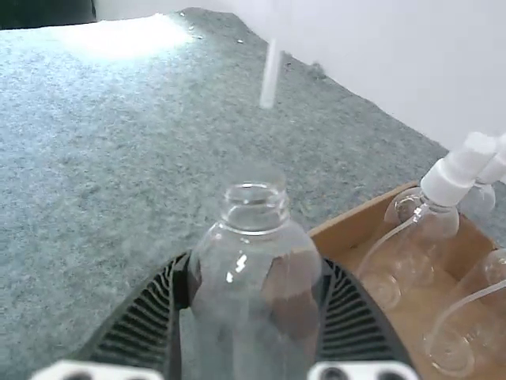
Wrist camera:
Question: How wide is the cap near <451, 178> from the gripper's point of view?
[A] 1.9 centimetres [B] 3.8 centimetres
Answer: A

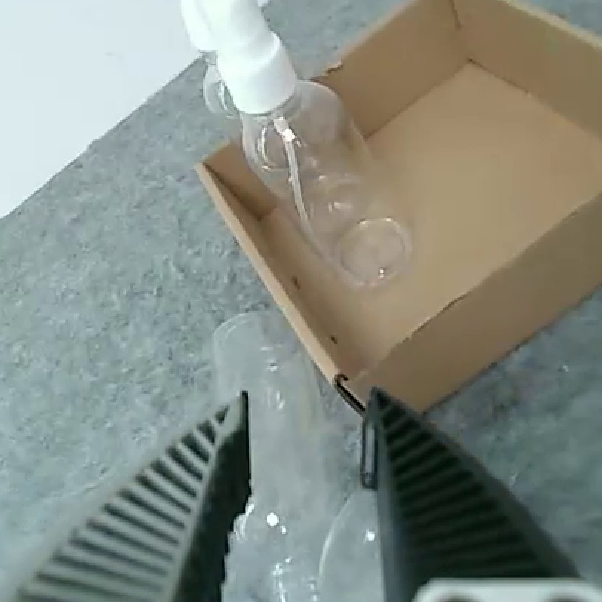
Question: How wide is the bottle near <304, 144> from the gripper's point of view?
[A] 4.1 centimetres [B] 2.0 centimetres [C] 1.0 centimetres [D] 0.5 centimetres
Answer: A

